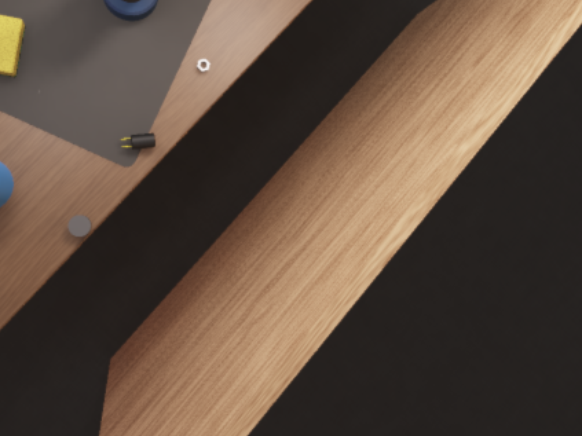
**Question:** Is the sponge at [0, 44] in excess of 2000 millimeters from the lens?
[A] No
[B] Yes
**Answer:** [A] No

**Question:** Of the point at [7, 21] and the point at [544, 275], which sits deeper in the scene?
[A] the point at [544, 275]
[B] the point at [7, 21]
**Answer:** [A] the point at [544, 275]

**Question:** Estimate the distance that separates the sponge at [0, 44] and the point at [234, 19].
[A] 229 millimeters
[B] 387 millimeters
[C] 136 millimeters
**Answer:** [B] 387 millimeters

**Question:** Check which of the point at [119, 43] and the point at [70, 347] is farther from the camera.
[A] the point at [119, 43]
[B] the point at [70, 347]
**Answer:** [B] the point at [70, 347]

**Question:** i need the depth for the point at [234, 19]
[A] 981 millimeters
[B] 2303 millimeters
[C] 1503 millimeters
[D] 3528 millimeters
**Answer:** [A] 981 millimeters

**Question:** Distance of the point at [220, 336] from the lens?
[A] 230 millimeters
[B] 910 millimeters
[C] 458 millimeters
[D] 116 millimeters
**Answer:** [B] 910 millimeters

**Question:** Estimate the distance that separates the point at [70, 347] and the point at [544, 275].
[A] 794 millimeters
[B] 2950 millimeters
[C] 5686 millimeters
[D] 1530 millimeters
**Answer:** [D] 1530 millimeters

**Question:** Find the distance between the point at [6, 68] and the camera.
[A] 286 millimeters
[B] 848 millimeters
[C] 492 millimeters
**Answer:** [B] 848 millimeters

